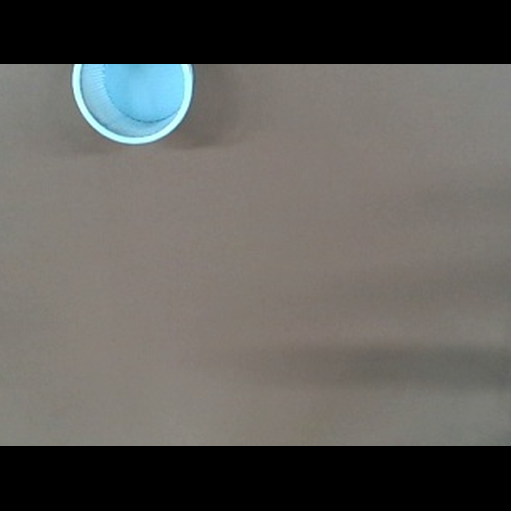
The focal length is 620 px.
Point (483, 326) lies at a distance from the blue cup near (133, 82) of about 0.421 metres.
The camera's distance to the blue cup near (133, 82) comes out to 0.547 metres.
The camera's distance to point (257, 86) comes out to 0.558 metres.
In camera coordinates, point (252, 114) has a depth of 0.566 metres.
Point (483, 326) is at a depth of 0.640 metres.
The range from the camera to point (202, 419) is 0.663 metres.
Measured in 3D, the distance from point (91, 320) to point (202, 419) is 0.159 metres.
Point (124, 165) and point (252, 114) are 0.129 metres apart.
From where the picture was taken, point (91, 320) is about 0.624 metres away.
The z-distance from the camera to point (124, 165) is 0.577 metres.
